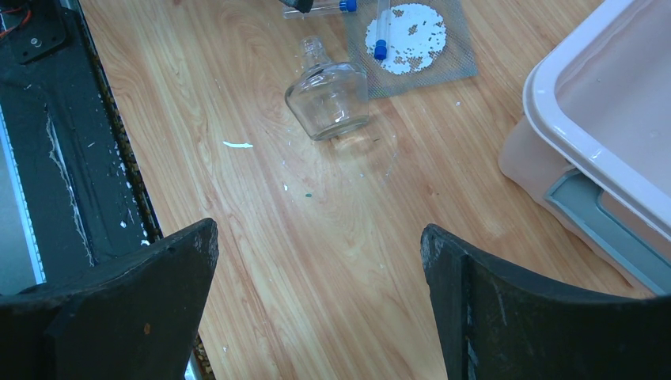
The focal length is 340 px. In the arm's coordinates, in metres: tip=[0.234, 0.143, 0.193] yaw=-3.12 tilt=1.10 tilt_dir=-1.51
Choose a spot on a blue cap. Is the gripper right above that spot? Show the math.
Blue cap: pixel (380, 45)
Going straight down, the gripper lands at: (343, 248)
Offset right in the image ~ 0.043 m
Offset up in the image ~ 0.203 m
Image right, in the arm's axes = (cos(yaw), sin(yaw)) = (cos(-3.12), sin(-3.12)) = (-1.000, -0.022)
Image up, in the arm's axes = (-sin(yaw), cos(yaw)) = (0.022, -1.000)
Move = offset right * image right + offset up * image up = 0.043 * (-1.000, -0.022) + 0.203 * (0.022, -1.000) = (-0.039, -0.204) m
New position = tip + move = (0.234, 0.143) + (-0.039, -0.204) = (0.195, -0.061) m
Length of the move = sqrt((-0.039)**2 + (-0.204)**2) = 0.208 m
Lined up (within 0.02 m)? 0.208 >= 0.02, so no
